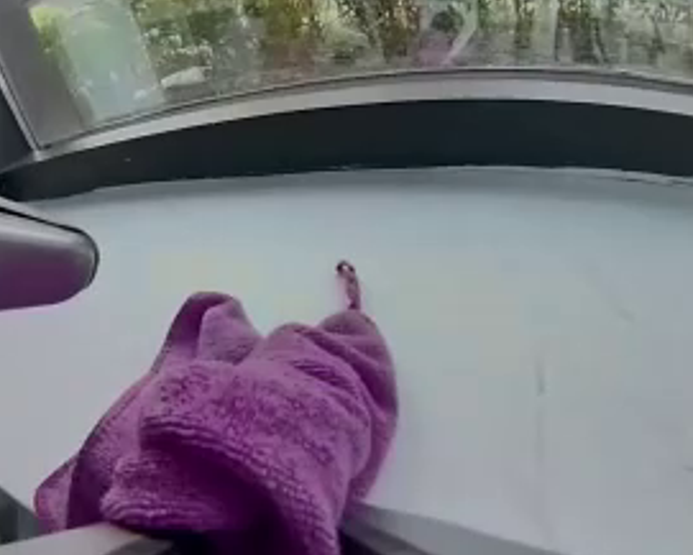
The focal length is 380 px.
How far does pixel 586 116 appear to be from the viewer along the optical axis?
240mm

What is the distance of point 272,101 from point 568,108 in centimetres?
23.5

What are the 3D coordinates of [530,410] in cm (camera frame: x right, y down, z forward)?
(7.1, 4.9, 13.9)

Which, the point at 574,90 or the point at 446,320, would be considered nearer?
the point at 446,320

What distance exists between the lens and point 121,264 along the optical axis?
25.9cm

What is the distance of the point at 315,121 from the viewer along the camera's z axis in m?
0.289

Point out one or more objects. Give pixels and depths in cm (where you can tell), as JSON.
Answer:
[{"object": "purple cloth", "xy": [226, 420], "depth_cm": 7.5}, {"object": "white window sill", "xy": [658, 359]}]

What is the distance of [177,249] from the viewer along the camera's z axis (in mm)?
261

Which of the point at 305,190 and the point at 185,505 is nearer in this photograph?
the point at 185,505

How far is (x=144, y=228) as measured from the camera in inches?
11.55

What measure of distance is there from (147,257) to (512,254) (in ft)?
0.791

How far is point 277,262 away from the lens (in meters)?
0.231

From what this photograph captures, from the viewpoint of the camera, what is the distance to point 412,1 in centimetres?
29.6

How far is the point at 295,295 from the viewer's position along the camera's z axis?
0.205 m

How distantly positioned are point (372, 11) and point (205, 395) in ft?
1.145

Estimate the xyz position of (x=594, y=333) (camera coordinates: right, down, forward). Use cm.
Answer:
(11.0, 2.3, 16.1)

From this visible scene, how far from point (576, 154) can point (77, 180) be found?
48.8cm
